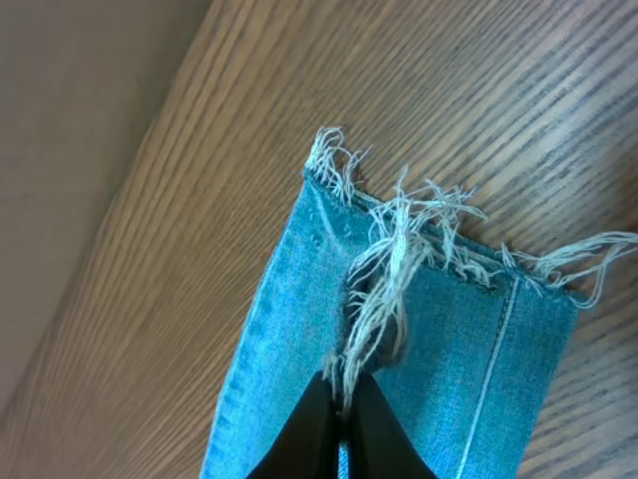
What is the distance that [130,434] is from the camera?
1.103 feet

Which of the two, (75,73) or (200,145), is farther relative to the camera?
(200,145)

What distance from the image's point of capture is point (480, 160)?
0.508ft

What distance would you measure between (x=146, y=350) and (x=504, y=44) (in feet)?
0.925

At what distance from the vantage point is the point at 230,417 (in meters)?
0.253

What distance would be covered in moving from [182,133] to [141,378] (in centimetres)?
18.0

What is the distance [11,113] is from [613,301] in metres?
0.257

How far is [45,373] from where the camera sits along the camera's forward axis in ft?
1.341

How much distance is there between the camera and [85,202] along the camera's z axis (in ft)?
0.931

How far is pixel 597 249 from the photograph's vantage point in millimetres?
137

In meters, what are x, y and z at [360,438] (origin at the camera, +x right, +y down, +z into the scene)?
(0.006, 0.030, 0.065)

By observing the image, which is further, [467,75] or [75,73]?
[75,73]

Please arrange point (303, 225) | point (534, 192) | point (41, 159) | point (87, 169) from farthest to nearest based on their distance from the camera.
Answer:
point (87, 169)
point (41, 159)
point (303, 225)
point (534, 192)

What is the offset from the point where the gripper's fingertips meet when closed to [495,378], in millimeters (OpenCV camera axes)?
(62, 18, 64)

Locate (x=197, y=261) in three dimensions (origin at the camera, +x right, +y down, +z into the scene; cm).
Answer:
(-7.1, 1.3, 25.7)

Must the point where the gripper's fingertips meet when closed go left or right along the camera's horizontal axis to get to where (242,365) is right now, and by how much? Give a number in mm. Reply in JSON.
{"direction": "left", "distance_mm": 46}

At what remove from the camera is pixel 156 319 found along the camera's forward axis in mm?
292

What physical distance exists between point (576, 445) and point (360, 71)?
0.165m

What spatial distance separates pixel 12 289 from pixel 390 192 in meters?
0.276

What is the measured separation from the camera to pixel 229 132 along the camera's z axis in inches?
8.91

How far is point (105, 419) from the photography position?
0.356 m

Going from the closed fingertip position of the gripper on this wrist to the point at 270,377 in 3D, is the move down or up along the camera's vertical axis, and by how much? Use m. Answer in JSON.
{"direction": "down", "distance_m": 0.038}

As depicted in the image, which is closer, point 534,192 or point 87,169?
point 534,192

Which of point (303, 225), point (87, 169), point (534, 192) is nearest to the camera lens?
point (534, 192)

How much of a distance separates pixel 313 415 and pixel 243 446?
0.678 feet

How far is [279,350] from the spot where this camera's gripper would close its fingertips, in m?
0.131

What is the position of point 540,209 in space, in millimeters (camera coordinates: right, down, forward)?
(77, -10, 146)
